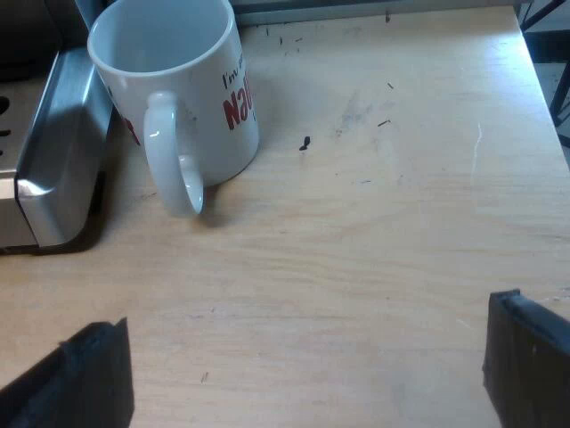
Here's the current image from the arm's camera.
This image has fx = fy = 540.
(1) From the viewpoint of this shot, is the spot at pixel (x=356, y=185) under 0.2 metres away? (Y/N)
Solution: N.
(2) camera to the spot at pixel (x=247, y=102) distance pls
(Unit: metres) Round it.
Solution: Approximately 0.33 metres.
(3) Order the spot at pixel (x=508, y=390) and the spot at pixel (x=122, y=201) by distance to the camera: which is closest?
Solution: The spot at pixel (x=508, y=390).
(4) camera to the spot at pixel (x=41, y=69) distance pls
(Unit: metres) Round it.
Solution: Approximately 0.35 metres.
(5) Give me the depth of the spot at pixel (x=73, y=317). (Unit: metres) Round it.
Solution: Approximately 0.31 metres.
